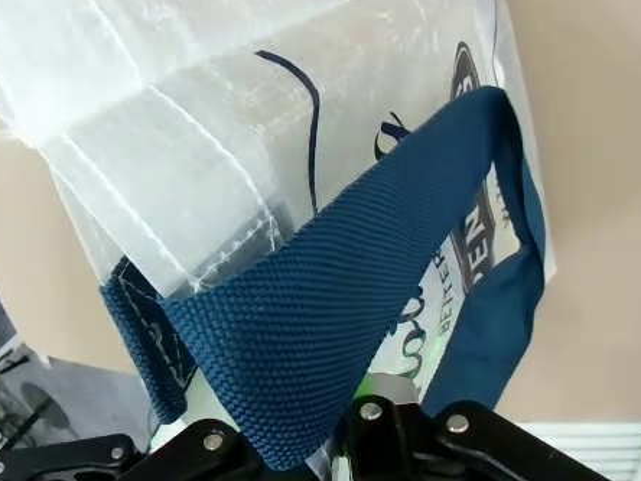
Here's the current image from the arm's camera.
The range offset of the surface at (605, 413) beyond the surface at (407, 422) is 34.1 centimeters.
The surface at (383, 389) appears at a camera distance of 11.2 centimeters.
From the viewpoint of this photo, the surface at (586, 146) is 32.9 centimeters away.
In camera coordinates, the surface at (634, 244) has a depth of 35.4 centimeters.
